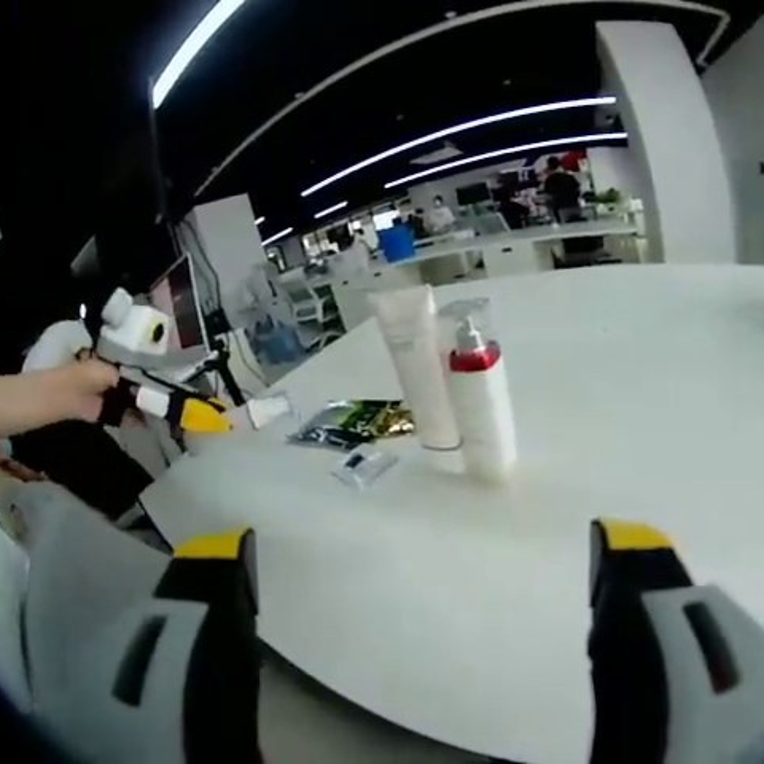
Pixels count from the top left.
From this vantage point, how far off is the slim white bottle seen at 479,390? No need to be exact. -> around 26 cm
Please work out how wide the slim white bottle seen at 479,390 is. No need to be exact. -> around 5 cm
Depth reading at the small white tube seen at 405,311? No need to be exact. -> around 27 cm
